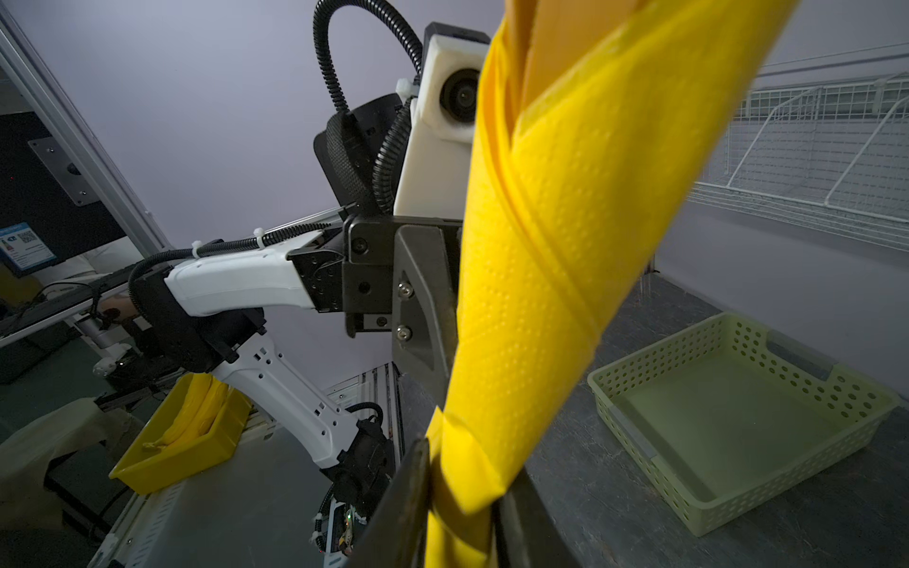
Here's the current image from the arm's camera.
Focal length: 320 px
### Are my finger tips less than 15 centimeters off from the yellow napkin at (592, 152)?
Yes.

